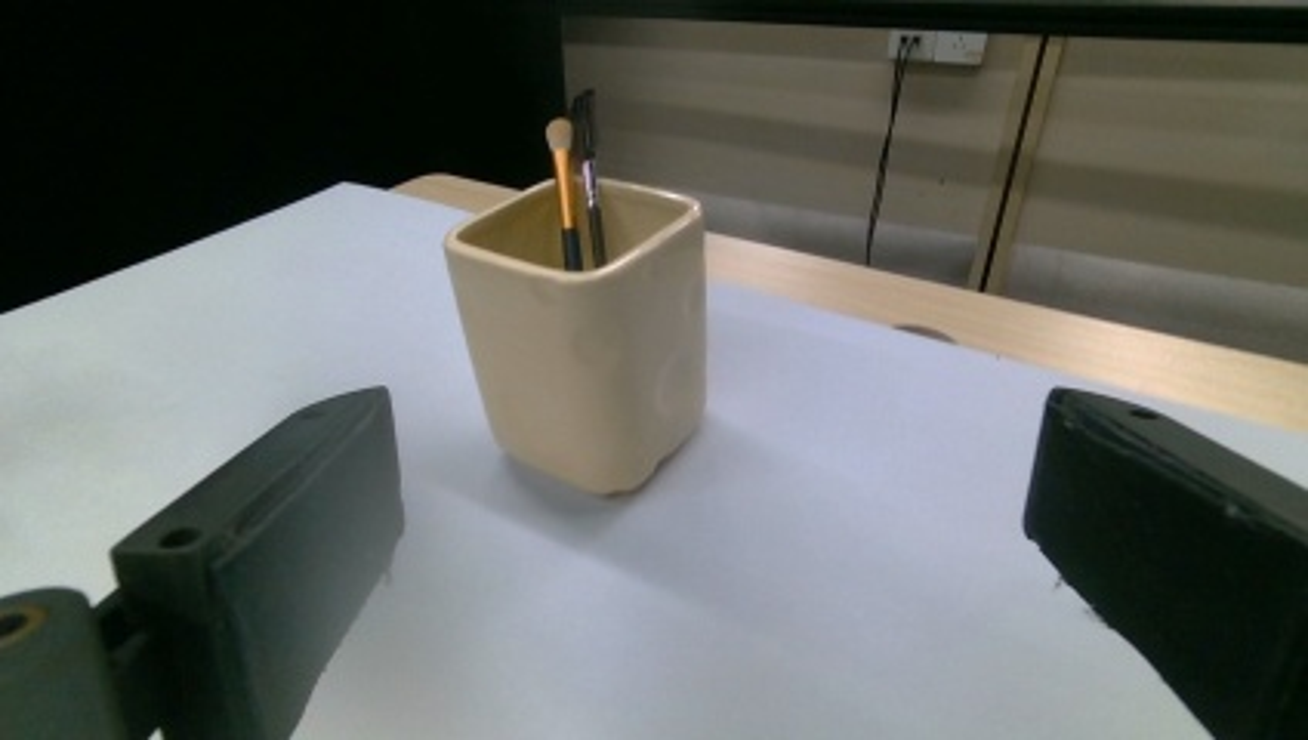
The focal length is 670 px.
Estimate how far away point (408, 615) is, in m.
0.249
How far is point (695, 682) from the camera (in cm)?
22.1
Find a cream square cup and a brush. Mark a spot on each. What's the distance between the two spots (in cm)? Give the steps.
Cream square cup: pixel (587, 340), depth ≈ 23.5 cm
Brush: pixel (559, 127), depth ≈ 29.1 cm
Difference in the image plane ≈ 9.6 cm
Depth difference = 29.1 − 23.5 = 5.6 cm
Straight-line distance = √(difference in the image plane² + depth difference²) = √(9.6² + 5.6²) = 11.1 cm
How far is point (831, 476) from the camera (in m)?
0.292
